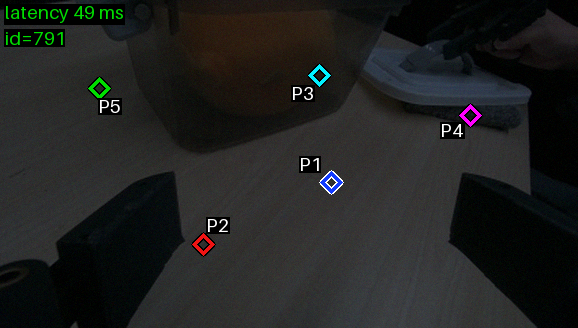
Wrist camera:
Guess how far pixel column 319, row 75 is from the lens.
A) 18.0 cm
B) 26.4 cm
B)
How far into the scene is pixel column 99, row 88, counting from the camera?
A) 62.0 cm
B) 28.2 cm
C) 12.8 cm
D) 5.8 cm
B)
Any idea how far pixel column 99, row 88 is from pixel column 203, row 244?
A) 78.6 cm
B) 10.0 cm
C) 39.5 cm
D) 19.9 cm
D)
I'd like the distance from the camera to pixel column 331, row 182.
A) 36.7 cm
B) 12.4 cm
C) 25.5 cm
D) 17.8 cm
C)
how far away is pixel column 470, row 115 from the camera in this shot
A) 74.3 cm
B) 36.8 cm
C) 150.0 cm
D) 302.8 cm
B)
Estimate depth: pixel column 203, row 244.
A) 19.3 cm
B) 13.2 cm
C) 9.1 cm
A)
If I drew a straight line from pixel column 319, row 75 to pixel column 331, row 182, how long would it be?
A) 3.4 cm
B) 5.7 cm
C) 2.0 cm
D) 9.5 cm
D)
